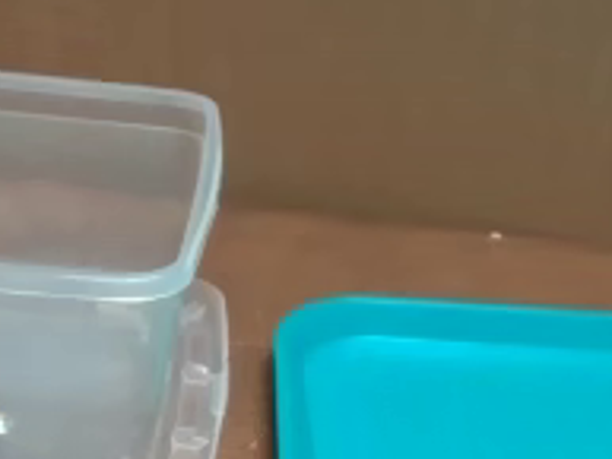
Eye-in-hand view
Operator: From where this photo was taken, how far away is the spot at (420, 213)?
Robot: 24.7 inches
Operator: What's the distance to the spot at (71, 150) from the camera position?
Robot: 17.9 inches
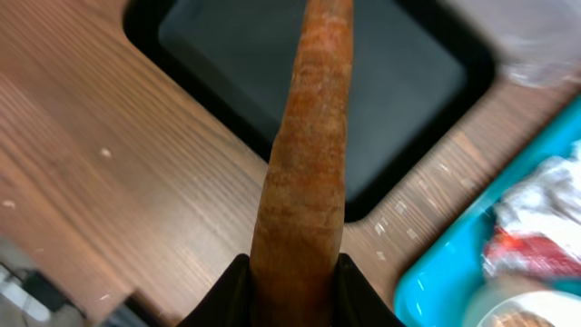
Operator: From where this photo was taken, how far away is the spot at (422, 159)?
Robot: 10.9 inches
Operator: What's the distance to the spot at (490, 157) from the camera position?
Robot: 10.7 inches
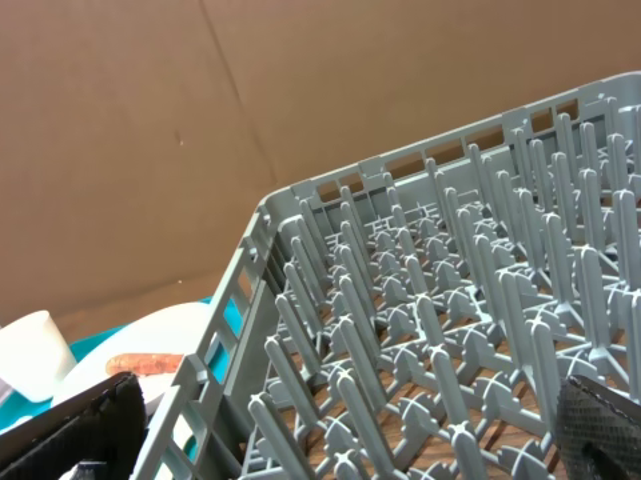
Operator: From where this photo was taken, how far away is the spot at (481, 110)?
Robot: 21.4 inches
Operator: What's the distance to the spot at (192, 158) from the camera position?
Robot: 24.2 inches
